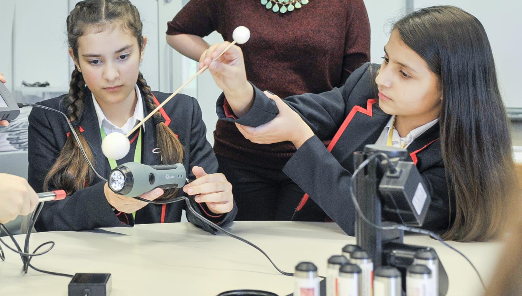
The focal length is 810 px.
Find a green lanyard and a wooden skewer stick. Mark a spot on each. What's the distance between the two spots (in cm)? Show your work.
Green lanyard: pixel (136, 153), depth ≈ 169.6 cm
Wooden skewer stick: pixel (176, 92), depth ≈ 145.1 cm
Gap in the image plane ≈ 15.6 cm
Depth gap = 169.6 - 145.1 = 24.5 cm
Straight-line distance = sqrt(gap in the image plane^2 + depth gap^2) = sqrt(15.6^2 + 24.5^2) = 29.0 cm
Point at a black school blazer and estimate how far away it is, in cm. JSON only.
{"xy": [347, 138], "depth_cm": 161.3}
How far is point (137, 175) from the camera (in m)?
1.339
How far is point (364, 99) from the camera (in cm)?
164.8
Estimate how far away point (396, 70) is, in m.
1.494
